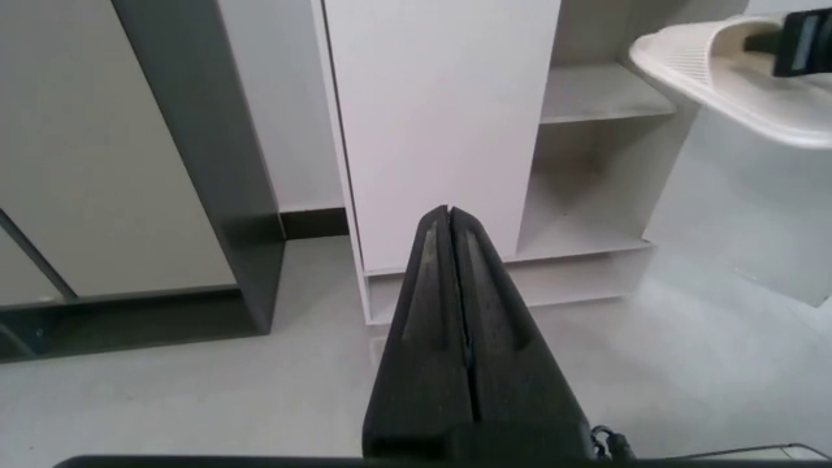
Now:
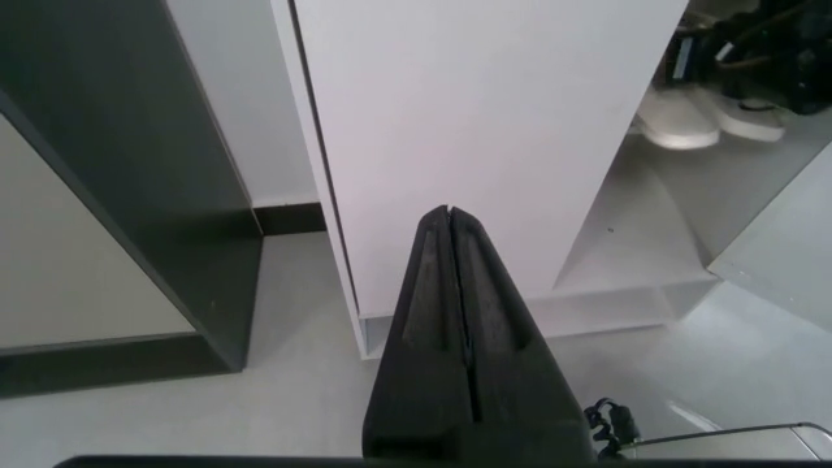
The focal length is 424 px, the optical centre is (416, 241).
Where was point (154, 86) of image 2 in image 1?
[223, 100]
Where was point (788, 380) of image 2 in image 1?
[726, 338]
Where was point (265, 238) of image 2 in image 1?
[287, 242]
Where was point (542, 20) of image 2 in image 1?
[474, 32]
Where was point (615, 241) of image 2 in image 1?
[567, 220]
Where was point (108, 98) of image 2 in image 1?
[200, 98]
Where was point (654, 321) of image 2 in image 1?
[611, 293]
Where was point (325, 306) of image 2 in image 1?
[337, 289]
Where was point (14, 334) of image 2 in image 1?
[105, 280]
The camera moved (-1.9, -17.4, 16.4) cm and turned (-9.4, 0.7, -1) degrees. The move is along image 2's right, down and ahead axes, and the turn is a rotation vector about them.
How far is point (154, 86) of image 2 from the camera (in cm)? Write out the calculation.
Match in image 1: (223, 100)
Lens distortion: small
With the camera's turn undone = (223, 100) rotated by (9.4, -0.7, 1) degrees = (206, 13)
Disparity in y = 13 - 86 = -73 px
Pixels from centre = 13 - 241 = -228 px
Depth = (focal length * move down - pixels from centre * move ahead) / disparity = (424 * (-17.4) - (-228) * 16.4) / (-73) = (-7377.6 - (-3739.2)) / (-73) = -3638.4 / (-73) = 49.8 cm
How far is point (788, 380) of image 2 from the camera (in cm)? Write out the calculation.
Match in image 1: (726, 338)
Lens distortion: small
With the camera's turn undone = (726, 338) rotated by (9.4, -0.7, 1) degrees = (710, 271)
Disparity in y = 271 - 380 = -109 px
Pixels from centre = 271 - 241 = 30 px
Depth = (focal length * move down - pixels from centre * move ahead) / disparity = (424 * (-17.4) - 30 * 16.4) / (-109) = (-7377.6 - 492) / (-109) = -7869.6 / (-109) = 72.2 cm
